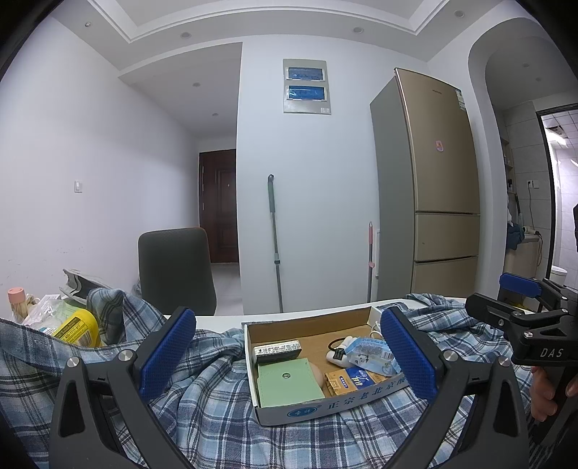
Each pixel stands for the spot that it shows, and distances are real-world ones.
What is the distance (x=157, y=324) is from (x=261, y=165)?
1.273 meters

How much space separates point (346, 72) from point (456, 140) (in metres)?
0.975

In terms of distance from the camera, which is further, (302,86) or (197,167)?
(197,167)

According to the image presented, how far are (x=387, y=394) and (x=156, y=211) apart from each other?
291.0 cm

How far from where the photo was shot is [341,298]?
150.7cm

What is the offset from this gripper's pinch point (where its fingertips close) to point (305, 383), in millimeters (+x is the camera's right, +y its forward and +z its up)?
(20, 94, -130)

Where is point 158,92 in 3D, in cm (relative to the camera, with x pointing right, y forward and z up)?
(-151.9, 179.4, 175.1)

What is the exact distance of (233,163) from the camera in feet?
12.562

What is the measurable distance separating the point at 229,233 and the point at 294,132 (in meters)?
2.918

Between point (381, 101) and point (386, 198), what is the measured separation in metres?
0.646

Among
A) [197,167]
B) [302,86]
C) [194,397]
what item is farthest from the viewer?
[197,167]

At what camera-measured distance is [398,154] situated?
1.055m

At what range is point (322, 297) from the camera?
1.497 metres

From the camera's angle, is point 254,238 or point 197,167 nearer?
point 254,238

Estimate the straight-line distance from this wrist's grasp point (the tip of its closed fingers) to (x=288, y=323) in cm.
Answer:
25.3

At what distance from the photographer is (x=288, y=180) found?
1394mm

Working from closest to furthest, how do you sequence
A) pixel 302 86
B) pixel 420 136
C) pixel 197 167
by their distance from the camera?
pixel 420 136
pixel 302 86
pixel 197 167

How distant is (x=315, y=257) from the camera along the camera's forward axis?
1.461 meters

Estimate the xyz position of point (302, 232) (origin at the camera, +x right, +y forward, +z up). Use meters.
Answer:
(0.086, 1.438, 0.069)

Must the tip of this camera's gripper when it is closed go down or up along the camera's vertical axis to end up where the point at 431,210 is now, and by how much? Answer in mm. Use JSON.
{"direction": "up", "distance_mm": 202}

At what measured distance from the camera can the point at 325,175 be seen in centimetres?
139.7

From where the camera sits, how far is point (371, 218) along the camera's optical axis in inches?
56.80

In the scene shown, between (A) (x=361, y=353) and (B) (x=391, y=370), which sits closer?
(B) (x=391, y=370)

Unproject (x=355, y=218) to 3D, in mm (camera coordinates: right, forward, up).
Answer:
(445, 1440, 169)

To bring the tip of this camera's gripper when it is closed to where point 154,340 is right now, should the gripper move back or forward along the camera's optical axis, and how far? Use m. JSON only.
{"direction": "back", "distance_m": 0.062}

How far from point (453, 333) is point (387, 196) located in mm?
1102

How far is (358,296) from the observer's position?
1513 millimetres
